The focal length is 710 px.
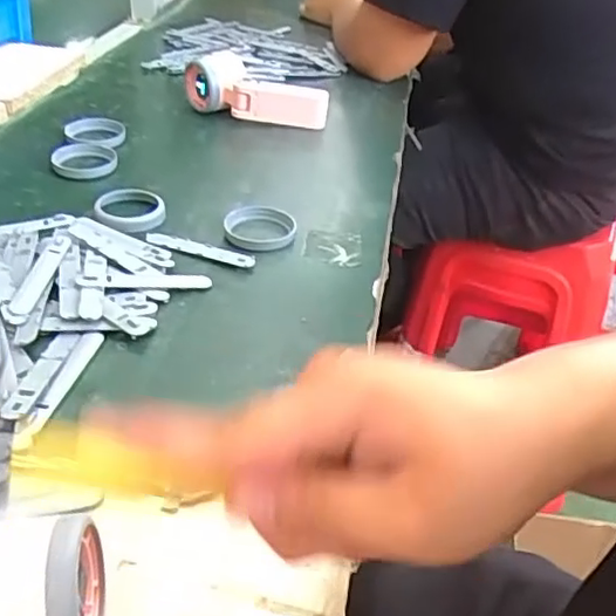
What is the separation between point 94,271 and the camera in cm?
51.5

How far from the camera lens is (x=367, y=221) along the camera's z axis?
628mm

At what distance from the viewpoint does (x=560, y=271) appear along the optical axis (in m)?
1.094

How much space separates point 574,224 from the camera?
1.002m

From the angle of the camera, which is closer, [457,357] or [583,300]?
[583,300]

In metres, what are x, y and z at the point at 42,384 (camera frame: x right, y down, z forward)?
(-0.157, 0.045, 0.421)

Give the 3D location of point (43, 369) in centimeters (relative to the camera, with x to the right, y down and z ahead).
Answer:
(-16.1, 3.7, 43.2)

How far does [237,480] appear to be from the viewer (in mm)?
235

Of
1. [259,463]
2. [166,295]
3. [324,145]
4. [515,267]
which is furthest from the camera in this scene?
[515,267]

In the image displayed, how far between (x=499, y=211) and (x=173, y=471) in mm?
865

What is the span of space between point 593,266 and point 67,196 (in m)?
0.796

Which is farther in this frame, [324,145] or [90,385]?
[324,145]

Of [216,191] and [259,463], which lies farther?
[216,191]

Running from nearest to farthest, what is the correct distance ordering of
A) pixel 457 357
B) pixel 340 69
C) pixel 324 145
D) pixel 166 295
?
1. pixel 166 295
2. pixel 324 145
3. pixel 340 69
4. pixel 457 357

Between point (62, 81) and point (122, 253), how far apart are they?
409 mm

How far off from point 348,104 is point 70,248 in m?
0.413

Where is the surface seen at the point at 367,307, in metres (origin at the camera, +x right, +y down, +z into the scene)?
(0.043, -0.001, 0.516)

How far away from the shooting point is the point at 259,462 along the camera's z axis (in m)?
0.234

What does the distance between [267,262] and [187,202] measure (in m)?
0.117

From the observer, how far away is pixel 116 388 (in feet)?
1.422

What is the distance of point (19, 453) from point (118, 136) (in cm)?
44.0

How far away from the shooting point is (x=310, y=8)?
118.5 centimetres

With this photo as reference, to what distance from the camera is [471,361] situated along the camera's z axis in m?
1.863
